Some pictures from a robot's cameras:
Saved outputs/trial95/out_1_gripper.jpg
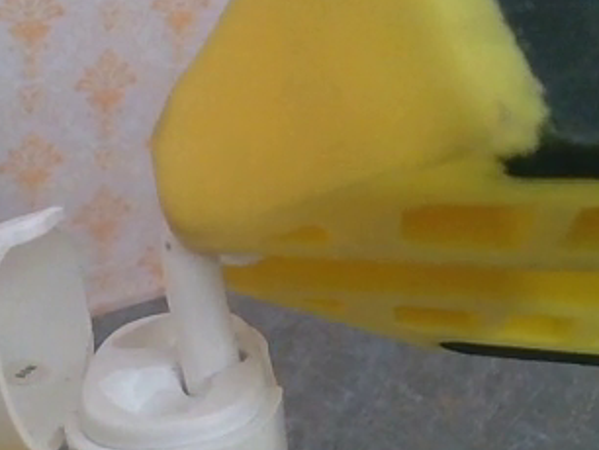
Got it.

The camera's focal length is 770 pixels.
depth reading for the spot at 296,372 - 690 millimetres
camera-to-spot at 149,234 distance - 748 millimetres
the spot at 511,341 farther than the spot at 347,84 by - 41 millimetres
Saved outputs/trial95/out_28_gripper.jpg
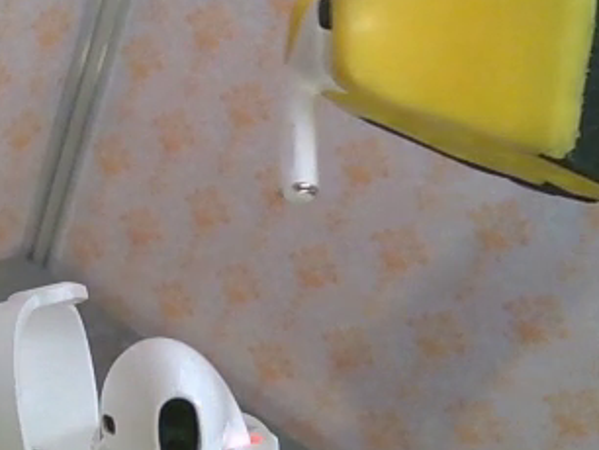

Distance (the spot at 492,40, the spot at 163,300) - 830 millimetres
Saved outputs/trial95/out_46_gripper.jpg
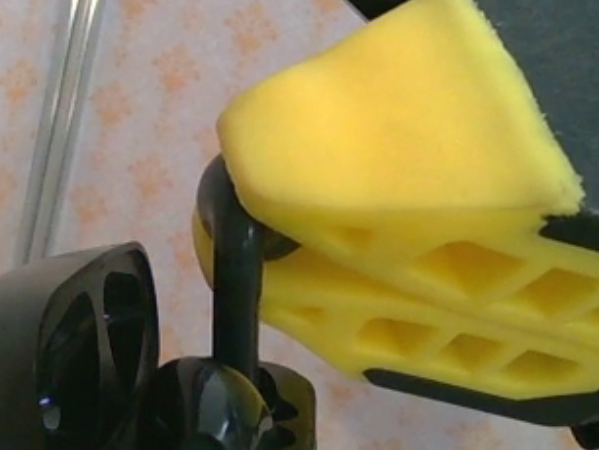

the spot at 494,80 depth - 93 millimetres
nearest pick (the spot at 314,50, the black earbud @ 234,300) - the black earbud @ 234,300
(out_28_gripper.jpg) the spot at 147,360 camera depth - 67 millimetres
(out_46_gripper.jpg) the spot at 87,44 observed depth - 849 millimetres
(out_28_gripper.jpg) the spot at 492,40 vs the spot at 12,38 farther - the spot at 12,38
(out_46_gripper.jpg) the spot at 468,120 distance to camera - 91 millimetres
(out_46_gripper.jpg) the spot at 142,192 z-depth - 871 millimetres
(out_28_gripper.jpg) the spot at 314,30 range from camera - 123 millimetres
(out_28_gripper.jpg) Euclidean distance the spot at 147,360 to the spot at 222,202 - 801 millimetres
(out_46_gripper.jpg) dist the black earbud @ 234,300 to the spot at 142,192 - 800 millimetres
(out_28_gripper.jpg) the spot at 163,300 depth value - 916 millimetres
